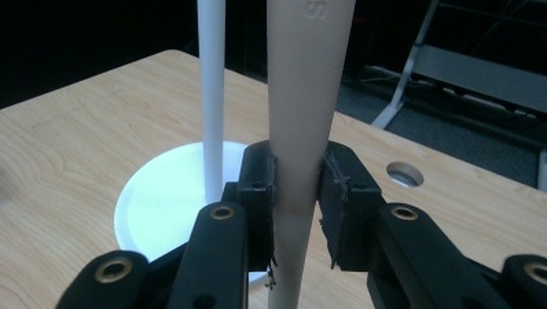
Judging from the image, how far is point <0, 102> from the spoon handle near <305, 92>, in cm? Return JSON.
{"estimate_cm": 150.5}
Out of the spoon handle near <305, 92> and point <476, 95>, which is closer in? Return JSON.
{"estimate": "spoon handle near <305, 92>"}
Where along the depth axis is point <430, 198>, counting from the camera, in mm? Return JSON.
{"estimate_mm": 381}
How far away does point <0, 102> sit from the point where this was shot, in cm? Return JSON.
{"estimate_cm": 112.2}
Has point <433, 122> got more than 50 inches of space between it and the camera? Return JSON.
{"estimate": true}
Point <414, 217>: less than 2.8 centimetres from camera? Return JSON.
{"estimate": false}
